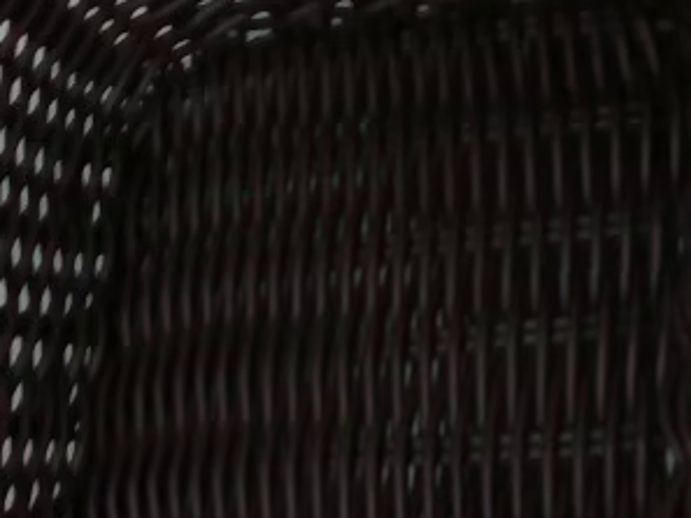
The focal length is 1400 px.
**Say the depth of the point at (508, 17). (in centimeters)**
Roughly 32.2 centimeters

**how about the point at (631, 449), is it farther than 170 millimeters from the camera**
Yes

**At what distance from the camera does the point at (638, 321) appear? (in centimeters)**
Roughly 28.6 centimeters

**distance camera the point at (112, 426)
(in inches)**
Roughly 13.0 inches

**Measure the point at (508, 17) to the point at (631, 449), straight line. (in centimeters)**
Roughly 10.6 centimeters

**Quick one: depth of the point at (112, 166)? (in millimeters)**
Roughly 348 millimeters

